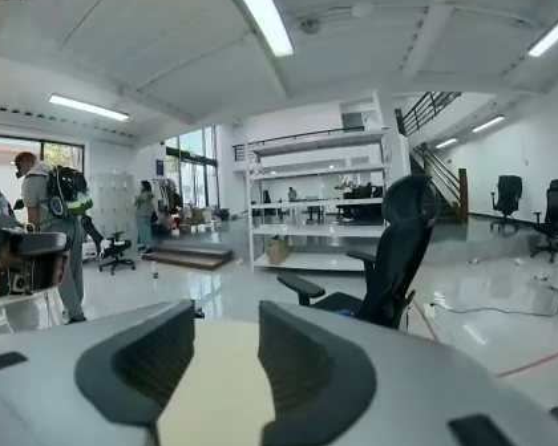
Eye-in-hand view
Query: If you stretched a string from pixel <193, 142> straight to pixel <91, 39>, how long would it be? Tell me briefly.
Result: Just about 15.9 feet.
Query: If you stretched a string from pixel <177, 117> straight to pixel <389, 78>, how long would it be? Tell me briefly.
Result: Just about 11.6 feet.
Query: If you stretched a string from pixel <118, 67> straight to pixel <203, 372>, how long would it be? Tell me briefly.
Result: Just about 9.7 feet.
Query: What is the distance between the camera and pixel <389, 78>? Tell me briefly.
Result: Estimated at 8.4 feet.
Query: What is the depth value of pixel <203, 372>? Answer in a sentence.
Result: It's about 1.3 feet away.
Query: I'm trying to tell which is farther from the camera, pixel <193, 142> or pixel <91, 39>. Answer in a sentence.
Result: That's pixel <193, 142>.
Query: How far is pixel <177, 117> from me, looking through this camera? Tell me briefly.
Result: About 9.6 feet.
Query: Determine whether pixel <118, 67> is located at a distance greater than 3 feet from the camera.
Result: yes
